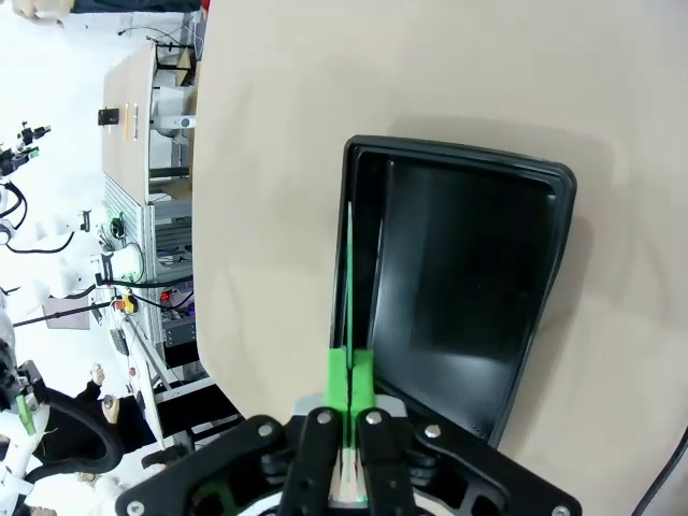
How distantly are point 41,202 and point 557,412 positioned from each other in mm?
3047

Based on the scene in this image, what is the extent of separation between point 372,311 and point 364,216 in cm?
7.1

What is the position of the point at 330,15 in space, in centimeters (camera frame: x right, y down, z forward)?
(-1.1, -19.9, 25.9)

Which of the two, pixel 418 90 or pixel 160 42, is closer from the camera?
pixel 418 90

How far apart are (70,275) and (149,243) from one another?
347 mm

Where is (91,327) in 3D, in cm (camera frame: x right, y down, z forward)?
(-202.1, 47.7, 259.1)

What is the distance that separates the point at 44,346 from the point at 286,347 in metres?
3.064

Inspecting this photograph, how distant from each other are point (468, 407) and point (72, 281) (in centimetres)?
146.4

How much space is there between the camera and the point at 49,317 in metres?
1.730

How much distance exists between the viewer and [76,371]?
8.423 feet

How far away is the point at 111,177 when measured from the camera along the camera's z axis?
67.31 inches

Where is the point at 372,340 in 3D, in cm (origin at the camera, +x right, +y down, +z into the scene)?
(2.1, 5.4, 28.1)

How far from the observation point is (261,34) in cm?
32.8

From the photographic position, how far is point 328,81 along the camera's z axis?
0.895 ft

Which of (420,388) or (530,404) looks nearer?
(530,404)

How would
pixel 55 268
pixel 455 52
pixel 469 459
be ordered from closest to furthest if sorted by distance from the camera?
pixel 469 459 < pixel 455 52 < pixel 55 268

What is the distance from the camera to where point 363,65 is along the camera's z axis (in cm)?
24.6

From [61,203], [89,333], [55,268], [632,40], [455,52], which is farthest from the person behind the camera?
[89,333]

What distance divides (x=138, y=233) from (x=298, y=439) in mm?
1508

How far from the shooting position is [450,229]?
219 millimetres

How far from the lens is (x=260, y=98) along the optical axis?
1.121ft

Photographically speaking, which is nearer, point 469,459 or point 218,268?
point 469,459

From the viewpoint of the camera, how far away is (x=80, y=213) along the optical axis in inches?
73.19
